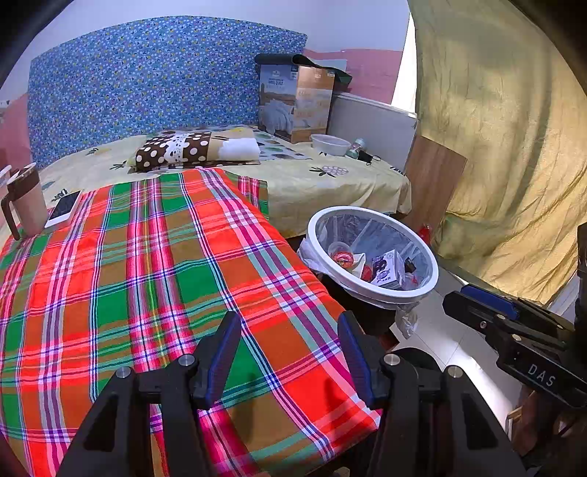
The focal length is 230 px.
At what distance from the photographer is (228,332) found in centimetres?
9.8

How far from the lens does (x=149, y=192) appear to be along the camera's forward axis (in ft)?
1.181

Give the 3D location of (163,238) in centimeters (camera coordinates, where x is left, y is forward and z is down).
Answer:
(18.1, 28.3, -2.8)

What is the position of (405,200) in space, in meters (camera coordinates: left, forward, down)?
(-0.576, 1.018, -0.288)

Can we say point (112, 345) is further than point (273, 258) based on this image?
No

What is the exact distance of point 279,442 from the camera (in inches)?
4.85

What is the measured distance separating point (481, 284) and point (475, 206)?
1.346ft

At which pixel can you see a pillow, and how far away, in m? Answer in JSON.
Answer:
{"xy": [194, 149], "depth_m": 0.687}

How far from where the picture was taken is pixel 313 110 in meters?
1.148

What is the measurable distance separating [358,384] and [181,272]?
232 mm

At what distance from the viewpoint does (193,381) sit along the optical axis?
0.067 m

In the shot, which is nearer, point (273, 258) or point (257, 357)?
point (257, 357)

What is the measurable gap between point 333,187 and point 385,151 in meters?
0.591

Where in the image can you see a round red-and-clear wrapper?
(341, 257)

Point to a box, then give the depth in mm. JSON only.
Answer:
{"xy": [294, 99], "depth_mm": 1033}

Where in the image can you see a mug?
(28, 202)

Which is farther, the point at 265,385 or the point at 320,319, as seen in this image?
the point at 320,319

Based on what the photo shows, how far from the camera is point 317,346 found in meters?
0.205

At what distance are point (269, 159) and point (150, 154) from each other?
488 millimetres

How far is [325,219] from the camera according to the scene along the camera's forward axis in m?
0.424

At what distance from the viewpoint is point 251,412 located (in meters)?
0.144

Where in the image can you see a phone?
[63,213]

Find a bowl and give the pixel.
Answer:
(330,143)
